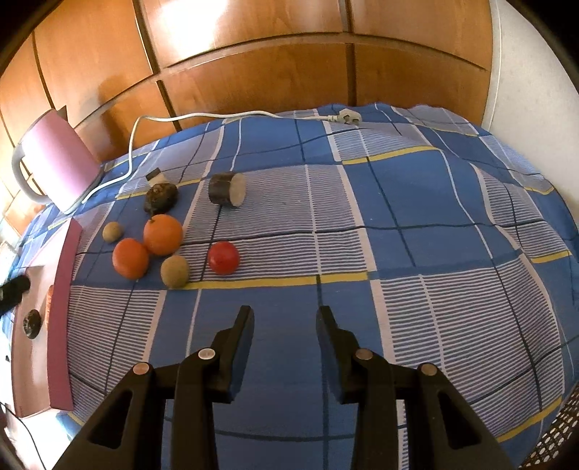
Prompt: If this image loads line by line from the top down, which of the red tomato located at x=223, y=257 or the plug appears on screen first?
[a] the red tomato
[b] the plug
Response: [b]

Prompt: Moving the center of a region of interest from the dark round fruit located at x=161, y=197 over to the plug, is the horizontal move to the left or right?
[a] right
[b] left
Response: [a]

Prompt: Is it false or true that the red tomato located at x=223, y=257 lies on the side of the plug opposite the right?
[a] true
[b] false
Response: [a]

